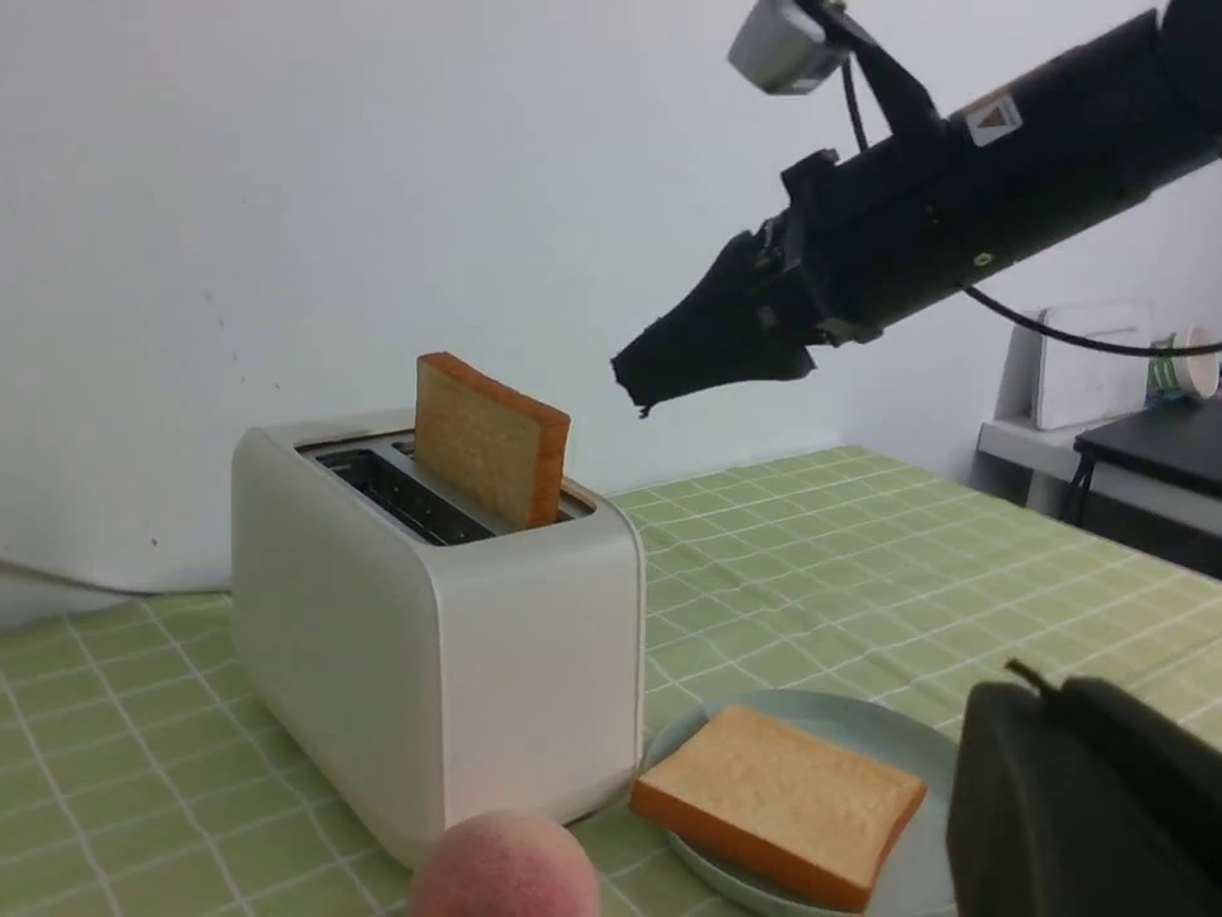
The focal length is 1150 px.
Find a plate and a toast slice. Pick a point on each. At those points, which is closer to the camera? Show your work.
Plate: at (856, 724), depth ≈ 68.1 cm
Toast slice: at (793, 806), depth ≈ 56.5 cm
Depths: 56.5 < 68.1
Answer: toast slice
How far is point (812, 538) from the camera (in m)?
1.013
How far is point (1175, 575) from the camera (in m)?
1.001
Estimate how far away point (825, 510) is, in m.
1.089
